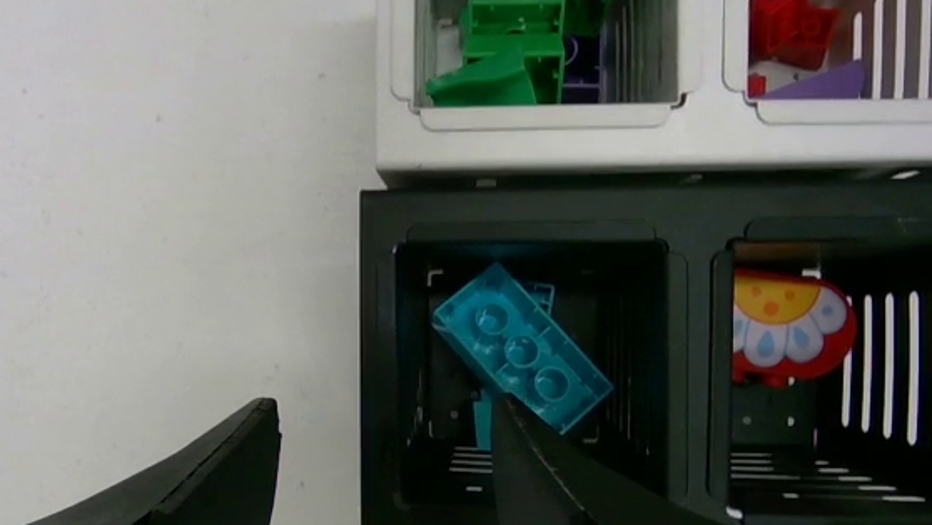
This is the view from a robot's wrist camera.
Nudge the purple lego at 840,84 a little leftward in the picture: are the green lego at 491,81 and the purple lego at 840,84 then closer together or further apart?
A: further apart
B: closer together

B: closer together

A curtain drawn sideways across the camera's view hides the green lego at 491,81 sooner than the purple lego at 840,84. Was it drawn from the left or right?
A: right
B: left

B: left

